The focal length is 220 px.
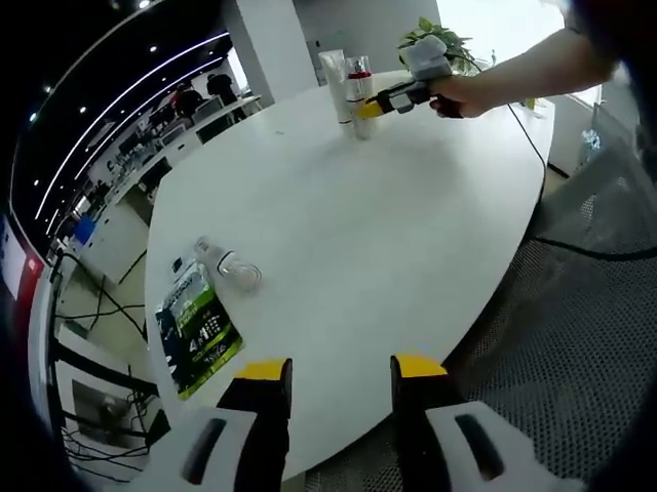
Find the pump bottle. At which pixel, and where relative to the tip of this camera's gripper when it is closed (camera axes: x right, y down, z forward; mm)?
(360, 127), offset (44, -298, 228)

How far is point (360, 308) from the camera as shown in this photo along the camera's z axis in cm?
18.0

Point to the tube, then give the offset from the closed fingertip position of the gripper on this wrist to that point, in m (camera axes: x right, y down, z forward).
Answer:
[333,82], offset (-0.007, -0.364, 0.165)

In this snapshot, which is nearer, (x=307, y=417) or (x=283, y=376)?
(x=283, y=376)

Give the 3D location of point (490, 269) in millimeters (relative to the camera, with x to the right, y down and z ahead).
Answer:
(144, 9, 169)

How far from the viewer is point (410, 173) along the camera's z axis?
10.75 inches

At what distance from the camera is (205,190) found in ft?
1.343

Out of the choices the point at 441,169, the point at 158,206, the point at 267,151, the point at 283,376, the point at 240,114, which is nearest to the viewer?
the point at 283,376

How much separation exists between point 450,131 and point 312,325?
1.411 ft

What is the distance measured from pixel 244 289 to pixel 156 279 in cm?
22.3

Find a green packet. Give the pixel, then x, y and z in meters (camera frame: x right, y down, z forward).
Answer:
(195, 330), at (-0.163, 0.081, 0.198)

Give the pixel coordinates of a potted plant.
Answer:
(439,33)

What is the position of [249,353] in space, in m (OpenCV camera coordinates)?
(-0.082, 0.087, 0.175)

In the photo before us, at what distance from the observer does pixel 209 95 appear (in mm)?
2175

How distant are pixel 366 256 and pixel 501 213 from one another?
17.5cm

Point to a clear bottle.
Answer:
(232,269)

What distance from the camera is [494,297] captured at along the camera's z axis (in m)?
0.157

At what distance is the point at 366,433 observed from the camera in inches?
4.68

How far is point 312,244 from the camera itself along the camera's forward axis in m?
0.234

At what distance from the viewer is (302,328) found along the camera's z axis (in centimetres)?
18.0

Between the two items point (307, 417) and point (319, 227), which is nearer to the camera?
point (307, 417)

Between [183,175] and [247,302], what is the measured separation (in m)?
0.657

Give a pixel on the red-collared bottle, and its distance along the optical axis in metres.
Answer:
(357, 80), 0.298 metres
